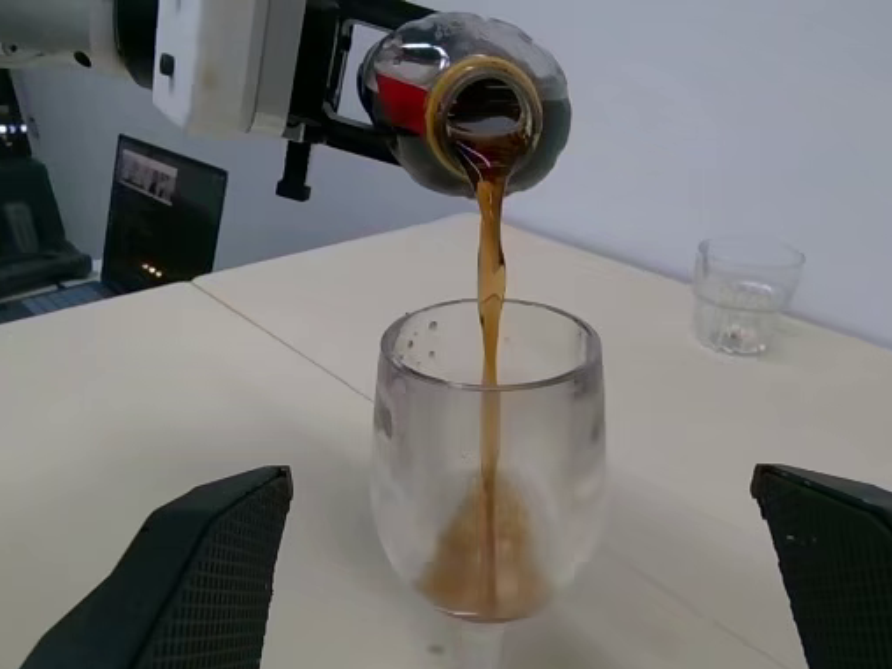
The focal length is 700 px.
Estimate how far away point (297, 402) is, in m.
0.47
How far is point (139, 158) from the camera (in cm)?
89.8
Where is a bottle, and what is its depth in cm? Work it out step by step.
Location: (452, 69)
Opposite edges: (393, 154), (548, 53)
Apparent size = √((548 - 393)² + (154 - 53)²) = 185 px
Physical size ≈ 4.6 cm
Distance = focal length · physical size / apparent size = 700 · 4.6 / 185 = 17.4 cm
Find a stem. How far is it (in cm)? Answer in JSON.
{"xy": [487, 662], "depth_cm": 27.0}
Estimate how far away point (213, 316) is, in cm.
58.4
